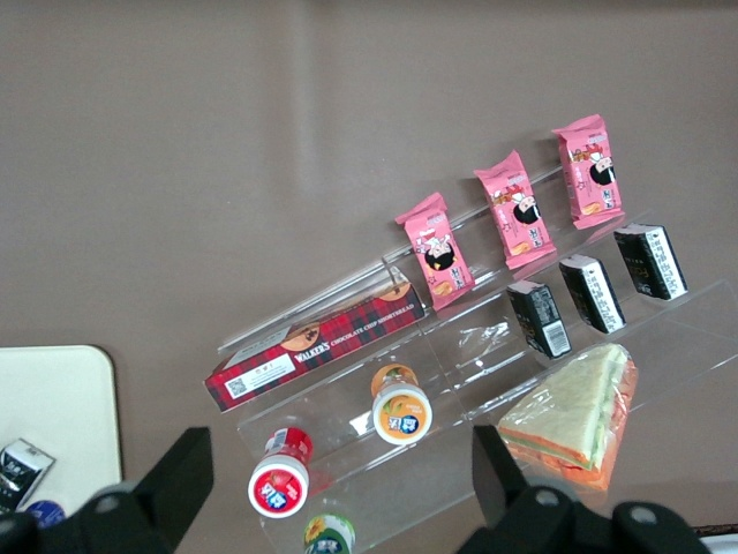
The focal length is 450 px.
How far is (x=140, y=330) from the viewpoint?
1.844ft

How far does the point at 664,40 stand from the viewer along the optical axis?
555 millimetres

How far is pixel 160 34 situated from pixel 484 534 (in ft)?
2.07

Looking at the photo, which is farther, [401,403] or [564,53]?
[564,53]

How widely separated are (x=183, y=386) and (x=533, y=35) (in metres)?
0.63

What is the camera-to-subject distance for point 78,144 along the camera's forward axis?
0.54 m

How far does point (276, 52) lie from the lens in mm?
538

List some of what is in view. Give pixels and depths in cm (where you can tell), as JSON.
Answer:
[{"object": "sandwich", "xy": [573, 411], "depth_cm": 36.6}, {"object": "clear stepped shelf", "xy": [484, 347]}]

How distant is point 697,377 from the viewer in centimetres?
59.8

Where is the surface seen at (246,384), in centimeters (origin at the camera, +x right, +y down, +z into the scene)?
(-13.4, 11.2, 46.3)

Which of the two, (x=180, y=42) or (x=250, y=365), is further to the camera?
(x=180, y=42)

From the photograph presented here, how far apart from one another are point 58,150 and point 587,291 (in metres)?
0.63

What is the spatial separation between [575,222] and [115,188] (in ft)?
1.83

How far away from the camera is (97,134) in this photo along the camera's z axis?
0.54 m

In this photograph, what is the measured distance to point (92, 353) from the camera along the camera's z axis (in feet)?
1.83

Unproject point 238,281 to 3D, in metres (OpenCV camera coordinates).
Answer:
(-0.172, 0.004, 0.561)

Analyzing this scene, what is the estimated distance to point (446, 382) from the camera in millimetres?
581

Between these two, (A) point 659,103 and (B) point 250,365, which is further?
(A) point 659,103
